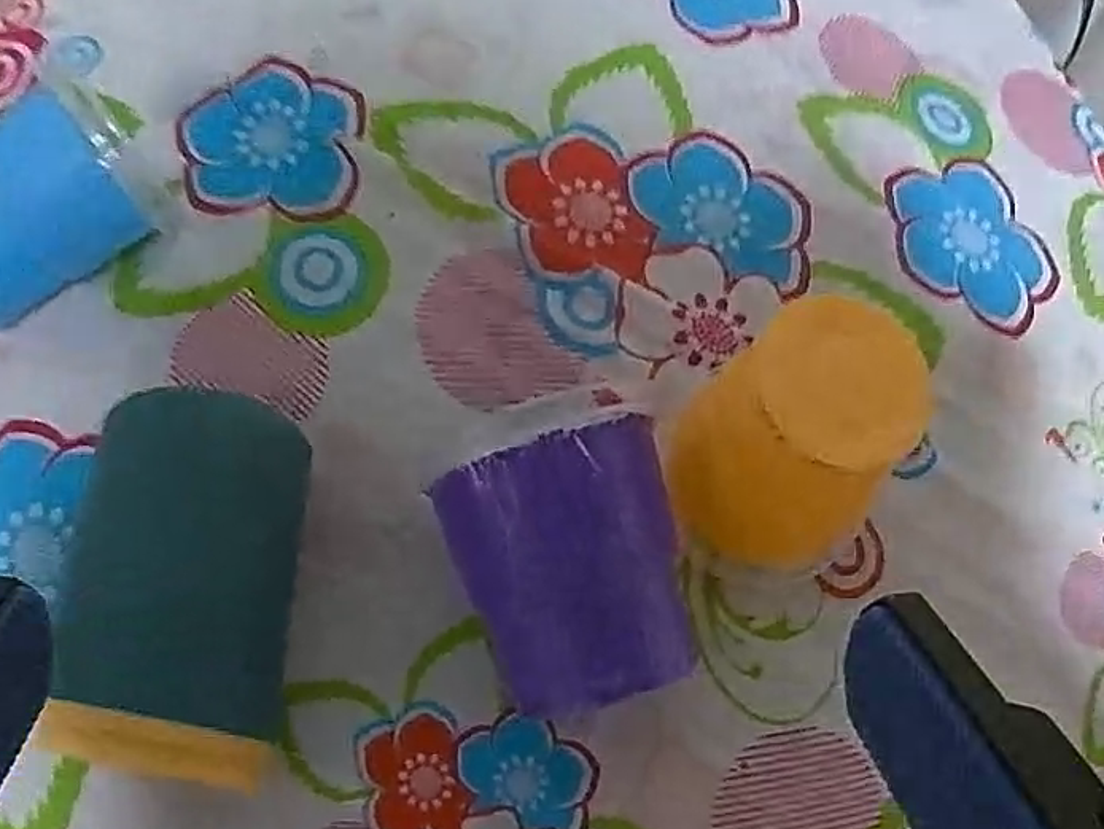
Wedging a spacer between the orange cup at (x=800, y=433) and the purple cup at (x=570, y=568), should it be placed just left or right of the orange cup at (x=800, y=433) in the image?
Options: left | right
left
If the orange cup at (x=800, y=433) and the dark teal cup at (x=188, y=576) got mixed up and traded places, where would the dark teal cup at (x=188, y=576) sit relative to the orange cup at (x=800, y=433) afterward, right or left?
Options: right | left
right
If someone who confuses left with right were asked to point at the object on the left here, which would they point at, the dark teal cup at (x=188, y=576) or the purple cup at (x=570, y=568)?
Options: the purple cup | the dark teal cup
the purple cup
